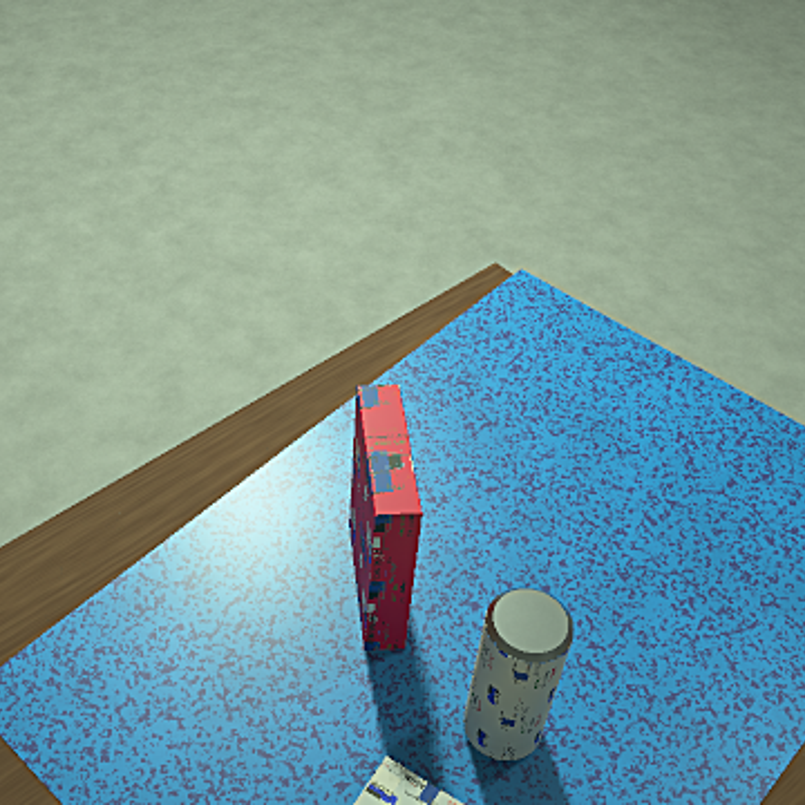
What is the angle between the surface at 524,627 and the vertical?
90 degrees.
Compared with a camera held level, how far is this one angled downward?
46 degrees.
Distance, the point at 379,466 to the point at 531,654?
6 inches.
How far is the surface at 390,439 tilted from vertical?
90 degrees.
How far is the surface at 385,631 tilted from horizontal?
90 degrees.
